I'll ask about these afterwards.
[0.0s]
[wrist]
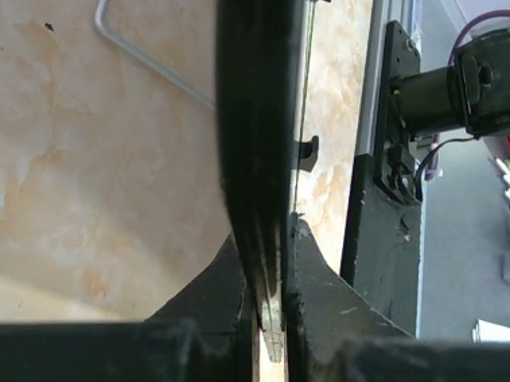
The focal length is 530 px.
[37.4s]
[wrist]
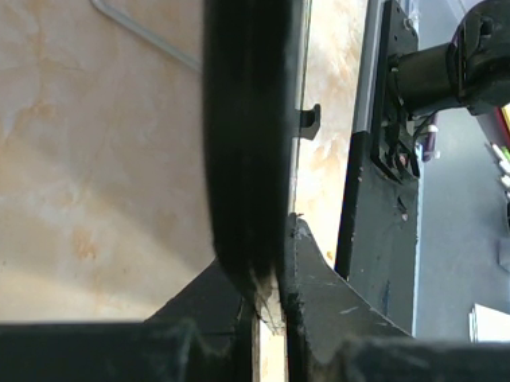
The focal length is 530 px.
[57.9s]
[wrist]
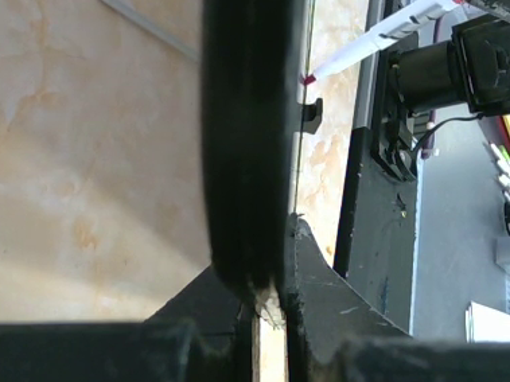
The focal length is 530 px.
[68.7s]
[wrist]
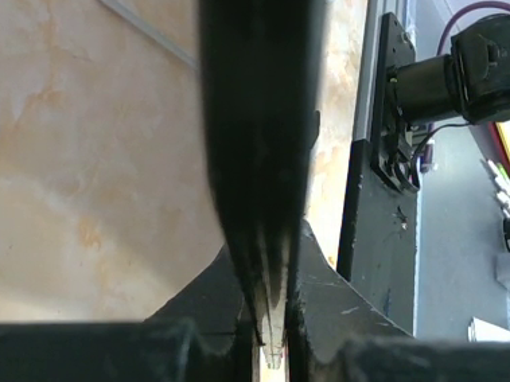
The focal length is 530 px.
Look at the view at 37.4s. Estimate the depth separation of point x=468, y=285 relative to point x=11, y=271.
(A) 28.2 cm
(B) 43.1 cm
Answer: B
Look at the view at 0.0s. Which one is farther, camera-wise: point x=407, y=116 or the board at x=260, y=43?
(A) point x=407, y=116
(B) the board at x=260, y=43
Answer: A
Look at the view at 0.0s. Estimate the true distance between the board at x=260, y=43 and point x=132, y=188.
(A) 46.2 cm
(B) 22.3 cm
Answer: B
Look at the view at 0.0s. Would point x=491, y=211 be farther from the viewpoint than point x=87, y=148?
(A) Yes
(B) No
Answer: A
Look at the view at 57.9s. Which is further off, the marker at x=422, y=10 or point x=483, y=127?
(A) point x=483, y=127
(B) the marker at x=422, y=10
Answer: A
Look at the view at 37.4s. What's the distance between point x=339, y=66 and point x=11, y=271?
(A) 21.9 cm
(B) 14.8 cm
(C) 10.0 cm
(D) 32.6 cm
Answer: D
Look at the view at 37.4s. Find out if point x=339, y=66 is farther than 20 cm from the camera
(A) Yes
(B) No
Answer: A
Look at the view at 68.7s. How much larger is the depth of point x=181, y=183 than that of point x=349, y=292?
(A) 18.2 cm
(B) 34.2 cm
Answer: A
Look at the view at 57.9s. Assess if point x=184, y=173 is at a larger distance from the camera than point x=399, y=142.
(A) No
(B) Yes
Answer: A
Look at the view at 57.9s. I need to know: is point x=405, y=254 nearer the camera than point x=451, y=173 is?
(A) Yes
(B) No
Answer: A
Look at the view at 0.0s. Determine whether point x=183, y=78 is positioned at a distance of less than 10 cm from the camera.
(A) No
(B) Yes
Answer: A
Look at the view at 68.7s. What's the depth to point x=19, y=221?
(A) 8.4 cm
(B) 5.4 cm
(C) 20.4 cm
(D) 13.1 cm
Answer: C
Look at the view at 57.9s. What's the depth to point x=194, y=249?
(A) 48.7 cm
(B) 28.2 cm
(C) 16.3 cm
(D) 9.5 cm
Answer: B
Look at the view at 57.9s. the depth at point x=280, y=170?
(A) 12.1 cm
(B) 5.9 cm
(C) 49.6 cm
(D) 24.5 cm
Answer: B
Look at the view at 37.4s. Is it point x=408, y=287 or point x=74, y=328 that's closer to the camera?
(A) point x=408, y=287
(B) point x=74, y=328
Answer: B
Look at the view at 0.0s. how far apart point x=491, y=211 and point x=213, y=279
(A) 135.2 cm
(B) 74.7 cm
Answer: B
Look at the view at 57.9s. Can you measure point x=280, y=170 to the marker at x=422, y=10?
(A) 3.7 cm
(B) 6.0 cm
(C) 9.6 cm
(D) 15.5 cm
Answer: D
